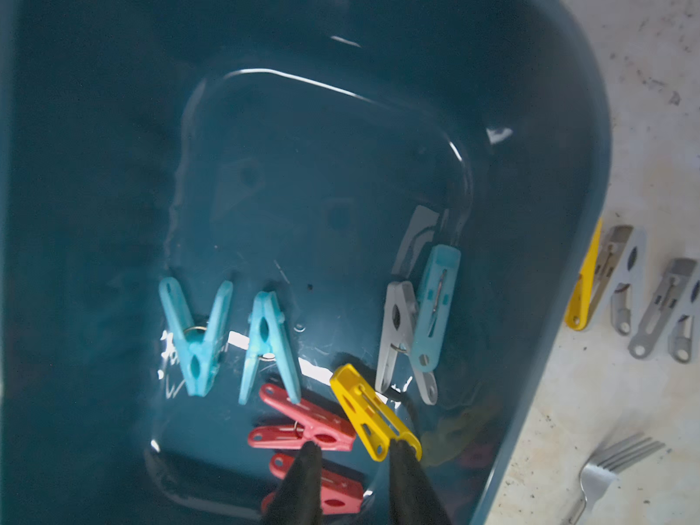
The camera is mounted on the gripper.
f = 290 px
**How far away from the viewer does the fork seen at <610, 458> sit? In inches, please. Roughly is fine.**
7

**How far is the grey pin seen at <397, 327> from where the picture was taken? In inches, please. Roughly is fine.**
6

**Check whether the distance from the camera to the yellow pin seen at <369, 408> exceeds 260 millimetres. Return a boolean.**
false

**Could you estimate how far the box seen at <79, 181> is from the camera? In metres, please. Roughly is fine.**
0.09

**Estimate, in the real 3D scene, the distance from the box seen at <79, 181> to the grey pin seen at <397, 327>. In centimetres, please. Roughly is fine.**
13

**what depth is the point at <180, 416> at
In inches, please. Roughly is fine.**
6

